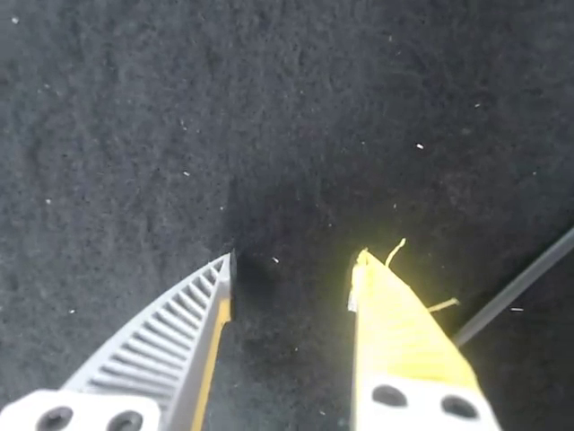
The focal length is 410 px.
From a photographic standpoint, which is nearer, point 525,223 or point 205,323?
point 205,323

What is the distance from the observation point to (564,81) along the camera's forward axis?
113mm

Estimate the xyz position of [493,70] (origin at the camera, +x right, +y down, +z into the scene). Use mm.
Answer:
(60, -38, 113)

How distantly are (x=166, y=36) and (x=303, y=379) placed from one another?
4.32 inches

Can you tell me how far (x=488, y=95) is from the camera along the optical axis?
0.373 feet

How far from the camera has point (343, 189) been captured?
119 millimetres

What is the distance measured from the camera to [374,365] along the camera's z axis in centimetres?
8.0

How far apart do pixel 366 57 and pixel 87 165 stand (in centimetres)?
8.5

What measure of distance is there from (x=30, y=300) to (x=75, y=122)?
0.188 ft

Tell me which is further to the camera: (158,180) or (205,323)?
(158,180)

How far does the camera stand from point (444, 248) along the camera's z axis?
0.121 meters

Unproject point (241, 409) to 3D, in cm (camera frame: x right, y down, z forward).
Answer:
(-1.1, 6.4, 13.2)

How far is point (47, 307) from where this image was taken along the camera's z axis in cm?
12.8

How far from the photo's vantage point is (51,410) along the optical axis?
0.068 m

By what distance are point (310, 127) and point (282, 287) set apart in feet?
0.159

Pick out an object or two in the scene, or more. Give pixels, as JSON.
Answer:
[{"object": "thin dark cord", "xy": [516, 287]}]

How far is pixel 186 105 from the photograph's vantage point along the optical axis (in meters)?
0.116
